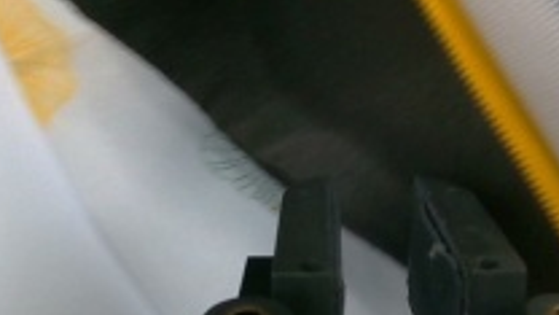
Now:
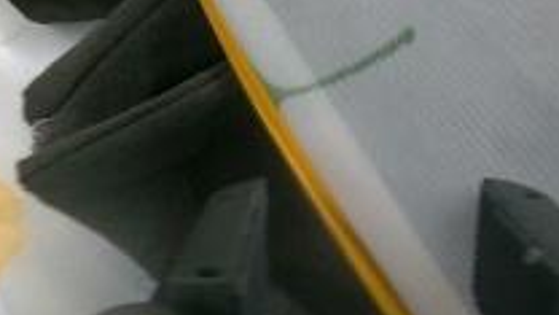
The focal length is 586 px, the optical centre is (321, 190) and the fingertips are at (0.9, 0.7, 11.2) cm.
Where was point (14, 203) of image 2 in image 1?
[62, 45]
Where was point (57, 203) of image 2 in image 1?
[97, 14]
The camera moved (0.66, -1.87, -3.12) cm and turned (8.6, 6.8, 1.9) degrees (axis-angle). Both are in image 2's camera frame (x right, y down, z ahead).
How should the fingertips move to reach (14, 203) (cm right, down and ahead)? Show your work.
Same point in image 1: (62, 45)
Lens distortion: small
Corrected for the turn = (62, 45) rotated by (-8.6, -6.8, -1.9) degrees = (-22, 140)
Shift in y = 140 − 203 = -63 px
Pixels from centre = 140 − 190 = -50 px
Depth = (focal length × move down − pixels from centre × move ahead) / shift = (586 × (-1.87) − (-50) × (-3.12)) / (-63) = (-1095.82 − 156) / (-63) = -1251.82 / (-63) = 19.9 cm
Right of the camera = (x − centre x) × depth / focal length = (14 − 321) × 19.9 / 586 = -10.4 cm
Down from the camera = (y − centre y) × depth / focal length = (203 − 190) × 19.9 / 586 = 0.4 cm
From the fingertips = (right, down, depth) − fingertips = (-10.4, 0.4, 19.9) − (0.9, 0.7, 11.2) = (-11.3, -0.3, 8.7) cm
Between the fingers? no
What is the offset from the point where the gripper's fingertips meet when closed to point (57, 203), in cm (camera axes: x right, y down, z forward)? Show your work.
Same point in image 1: (97, 14)
Lens distortion: small
Corrected for the turn = (97, 14) rotated by (-8.6, -6.8, -1.9) degrees = (18, 108)
Shift in y = 108 − 203 = -95 px
Pixels from centre = 108 − 190 = -82 px
Depth = (focal length × move down − pixels from centre × move ahead) / shift = (586 × (-1.87) − (-82) × (-3.12)) / (-95) = (-1095.82 − 255.84) / (-95) = -1351.66 / (-95) = 14.2 cm
Right of the camera = (x − centre x) × depth / focal length = (57 − 321) × 14.2 / 586 = -6.4 cm
Down from the camera = (y − centre y) × depth / focal length = (203 − 190) × 14.2 / 586 = 0.3 cm
From the fingertips = (right, down, depth) − fingertips = (-6.4, 0.3, 14.2) − (0.9, 0.7, 11.2) = (-7.3, -0.4, 3.0) cm
Between the fingers? no
